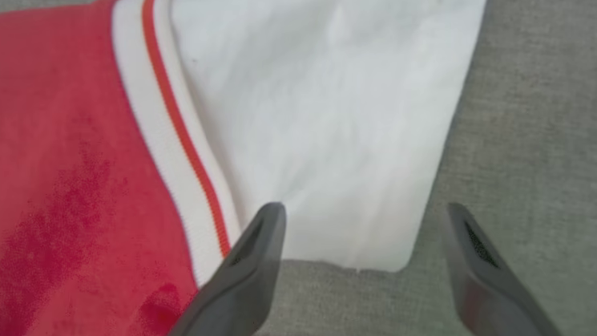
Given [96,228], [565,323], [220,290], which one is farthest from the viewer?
[96,228]

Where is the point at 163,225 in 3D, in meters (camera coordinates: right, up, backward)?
(-0.040, -0.018, -0.125)

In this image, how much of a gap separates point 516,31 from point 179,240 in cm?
12.9

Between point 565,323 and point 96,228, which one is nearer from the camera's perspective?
point 565,323

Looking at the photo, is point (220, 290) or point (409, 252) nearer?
point (220, 290)

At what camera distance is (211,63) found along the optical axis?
120 mm

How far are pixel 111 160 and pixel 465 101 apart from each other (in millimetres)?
113

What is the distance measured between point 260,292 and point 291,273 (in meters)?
0.048

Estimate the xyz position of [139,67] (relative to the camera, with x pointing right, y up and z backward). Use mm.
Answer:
(-44, 28, -120)

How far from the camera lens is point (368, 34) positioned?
0.116 m

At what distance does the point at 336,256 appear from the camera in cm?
12.5

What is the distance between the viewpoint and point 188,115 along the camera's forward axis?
120mm

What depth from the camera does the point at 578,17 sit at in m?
0.122

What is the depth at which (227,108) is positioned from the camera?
12.1 centimetres

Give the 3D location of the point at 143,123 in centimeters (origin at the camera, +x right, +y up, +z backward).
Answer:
(-4.4, 1.3, -12.1)

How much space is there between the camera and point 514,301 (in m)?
0.072

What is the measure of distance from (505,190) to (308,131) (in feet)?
0.216

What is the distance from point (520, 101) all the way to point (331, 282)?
0.286ft

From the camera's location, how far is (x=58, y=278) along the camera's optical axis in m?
0.135

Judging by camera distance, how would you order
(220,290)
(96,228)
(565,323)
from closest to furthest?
(220,290) → (565,323) → (96,228)

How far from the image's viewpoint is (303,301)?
0.129 metres

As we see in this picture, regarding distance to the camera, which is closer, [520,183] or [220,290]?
[220,290]
